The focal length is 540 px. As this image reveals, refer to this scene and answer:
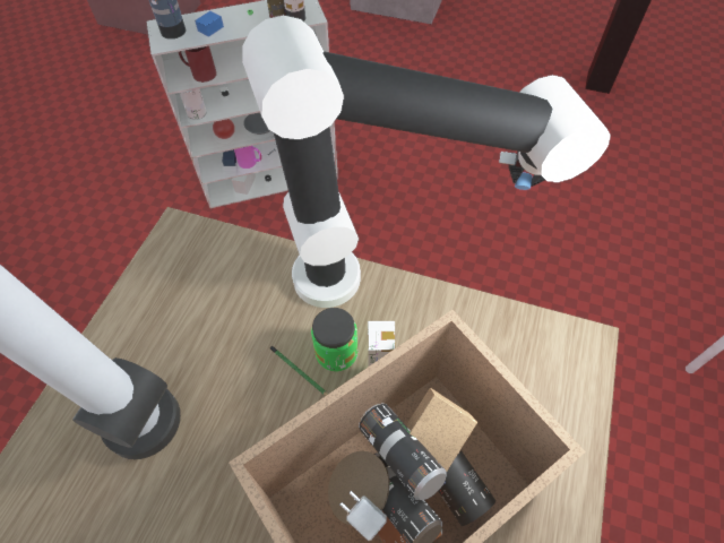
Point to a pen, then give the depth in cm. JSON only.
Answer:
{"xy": [299, 370], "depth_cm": 99.5}

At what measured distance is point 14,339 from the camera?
0.638 meters

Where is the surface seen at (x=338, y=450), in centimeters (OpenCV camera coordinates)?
(-3.9, 30.3, 92.1)

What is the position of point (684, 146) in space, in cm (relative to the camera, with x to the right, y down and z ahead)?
(139.6, -54.0, 235.5)

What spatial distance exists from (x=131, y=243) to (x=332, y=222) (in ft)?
4.850

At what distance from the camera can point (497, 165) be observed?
2306 mm

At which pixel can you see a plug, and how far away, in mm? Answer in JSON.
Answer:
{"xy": [364, 517], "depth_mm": 710}

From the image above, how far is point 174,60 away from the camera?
1.811 m

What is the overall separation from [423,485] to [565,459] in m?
0.186

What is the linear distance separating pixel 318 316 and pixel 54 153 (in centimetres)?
200.4

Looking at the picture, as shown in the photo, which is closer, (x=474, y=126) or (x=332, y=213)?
(x=474, y=126)

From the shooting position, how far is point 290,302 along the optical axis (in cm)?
108.2

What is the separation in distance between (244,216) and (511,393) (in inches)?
63.36

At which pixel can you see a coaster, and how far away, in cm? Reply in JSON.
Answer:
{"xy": [359, 480], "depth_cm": 76.9}

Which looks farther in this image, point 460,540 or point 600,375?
point 600,375

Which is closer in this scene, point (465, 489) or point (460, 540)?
point (465, 489)

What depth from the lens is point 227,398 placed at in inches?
38.41

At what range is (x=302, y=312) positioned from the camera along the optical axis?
42.10 inches

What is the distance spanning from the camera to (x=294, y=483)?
2.928 ft

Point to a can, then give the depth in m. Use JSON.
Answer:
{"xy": [402, 451], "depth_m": 0.710}

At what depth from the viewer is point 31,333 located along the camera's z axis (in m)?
0.649
